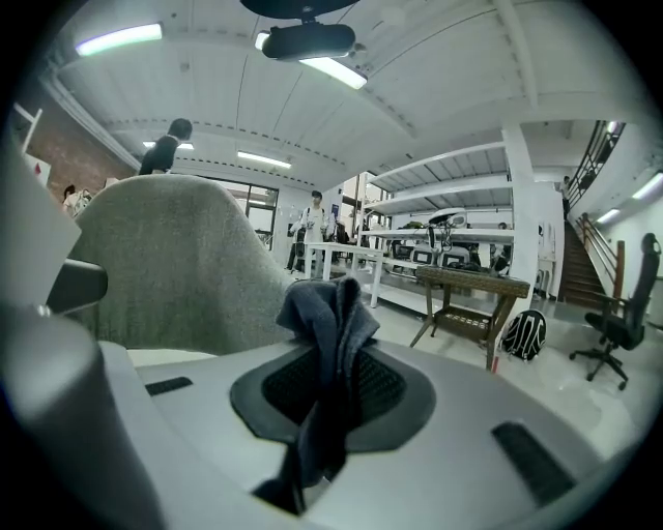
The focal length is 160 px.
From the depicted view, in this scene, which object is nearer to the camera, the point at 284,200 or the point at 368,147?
the point at 368,147

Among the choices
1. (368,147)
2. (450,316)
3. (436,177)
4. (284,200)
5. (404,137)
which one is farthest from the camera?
(284,200)

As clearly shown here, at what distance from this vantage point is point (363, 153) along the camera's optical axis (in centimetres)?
304.0

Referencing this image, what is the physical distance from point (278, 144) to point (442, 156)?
10.052 feet

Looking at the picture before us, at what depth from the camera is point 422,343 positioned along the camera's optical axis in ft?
3.616

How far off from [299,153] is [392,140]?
195.5cm

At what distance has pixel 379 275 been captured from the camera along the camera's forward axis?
6.305 ft

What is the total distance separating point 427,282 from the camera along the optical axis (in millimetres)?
843

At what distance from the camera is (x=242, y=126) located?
2154 mm

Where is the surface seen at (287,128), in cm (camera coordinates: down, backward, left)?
(-245.7, -234.8, 91.4)

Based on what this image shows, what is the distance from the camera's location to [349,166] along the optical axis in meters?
3.602

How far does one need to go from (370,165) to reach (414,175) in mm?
1745

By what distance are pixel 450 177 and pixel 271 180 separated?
4.649 meters

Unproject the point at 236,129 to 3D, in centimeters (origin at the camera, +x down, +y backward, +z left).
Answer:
(-254.0, -220.5, 194.3)

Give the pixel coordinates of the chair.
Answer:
[167,270]

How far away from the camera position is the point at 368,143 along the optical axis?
2.640 m

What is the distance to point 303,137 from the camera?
8.551 feet

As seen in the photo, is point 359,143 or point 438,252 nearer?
point 438,252
